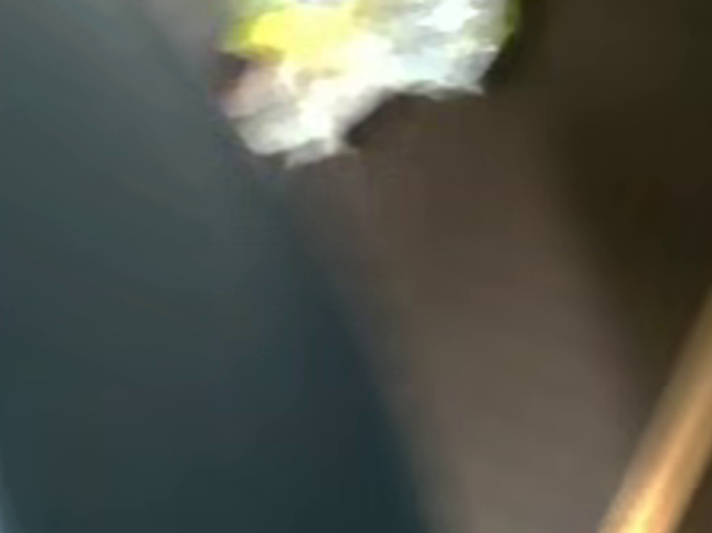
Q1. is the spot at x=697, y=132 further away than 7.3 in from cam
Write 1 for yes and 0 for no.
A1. 1

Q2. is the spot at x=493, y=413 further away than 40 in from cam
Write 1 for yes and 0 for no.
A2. 0

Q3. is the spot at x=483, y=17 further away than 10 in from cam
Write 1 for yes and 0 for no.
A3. 1

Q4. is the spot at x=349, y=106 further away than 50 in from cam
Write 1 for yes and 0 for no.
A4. 0

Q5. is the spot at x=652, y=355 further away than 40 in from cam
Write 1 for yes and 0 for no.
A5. 0

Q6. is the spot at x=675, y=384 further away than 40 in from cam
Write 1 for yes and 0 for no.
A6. 0

